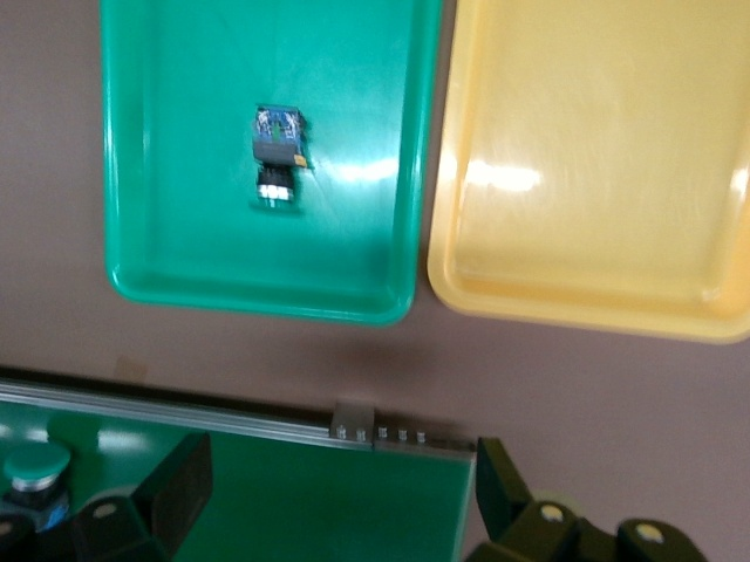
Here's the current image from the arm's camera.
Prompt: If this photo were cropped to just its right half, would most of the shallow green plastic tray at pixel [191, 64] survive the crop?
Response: no

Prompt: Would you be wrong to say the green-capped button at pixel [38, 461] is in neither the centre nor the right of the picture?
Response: no

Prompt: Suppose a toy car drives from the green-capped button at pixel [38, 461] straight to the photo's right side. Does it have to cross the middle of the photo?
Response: yes

